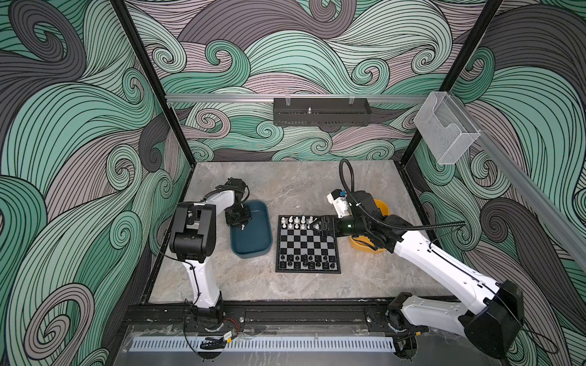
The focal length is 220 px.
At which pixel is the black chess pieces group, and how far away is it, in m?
(308, 261), 0.861 m
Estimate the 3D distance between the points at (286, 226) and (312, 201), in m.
0.20
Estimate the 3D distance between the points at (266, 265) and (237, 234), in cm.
18.3
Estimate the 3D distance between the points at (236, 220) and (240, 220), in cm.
1.8
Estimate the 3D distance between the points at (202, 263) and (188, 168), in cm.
83.6
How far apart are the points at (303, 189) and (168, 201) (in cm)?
65.1
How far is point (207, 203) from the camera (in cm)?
56.4
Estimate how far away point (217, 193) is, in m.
0.67
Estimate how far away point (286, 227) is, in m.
0.96
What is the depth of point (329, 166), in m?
1.24
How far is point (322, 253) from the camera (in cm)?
88.1
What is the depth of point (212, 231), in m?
0.55
